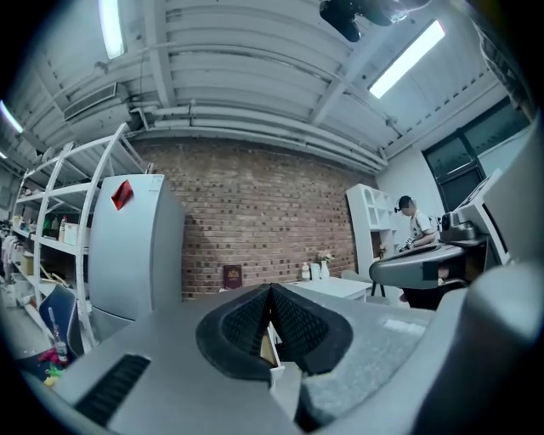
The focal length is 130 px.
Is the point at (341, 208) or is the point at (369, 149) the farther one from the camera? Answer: The point at (369, 149), it's more distant.
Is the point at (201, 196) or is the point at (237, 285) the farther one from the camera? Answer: The point at (201, 196), it's more distant.
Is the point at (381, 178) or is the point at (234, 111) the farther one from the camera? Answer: The point at (381, 178), it's more distant.
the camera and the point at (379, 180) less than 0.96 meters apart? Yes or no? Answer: No.
